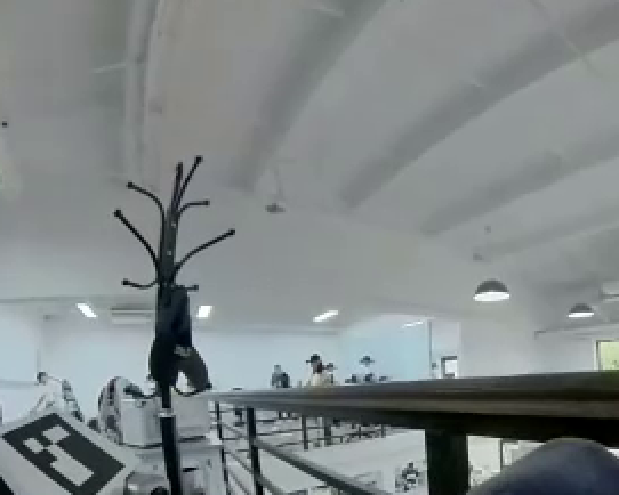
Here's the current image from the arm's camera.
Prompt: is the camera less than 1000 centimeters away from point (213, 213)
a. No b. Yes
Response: b.

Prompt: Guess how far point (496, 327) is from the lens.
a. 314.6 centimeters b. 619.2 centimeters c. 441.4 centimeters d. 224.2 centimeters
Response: b.

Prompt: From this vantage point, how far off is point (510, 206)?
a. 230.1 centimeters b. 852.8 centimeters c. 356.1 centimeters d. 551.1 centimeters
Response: d.

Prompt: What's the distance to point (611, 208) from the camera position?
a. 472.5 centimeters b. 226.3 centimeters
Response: a.

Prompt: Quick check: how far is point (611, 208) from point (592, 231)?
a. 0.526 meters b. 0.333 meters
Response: a.

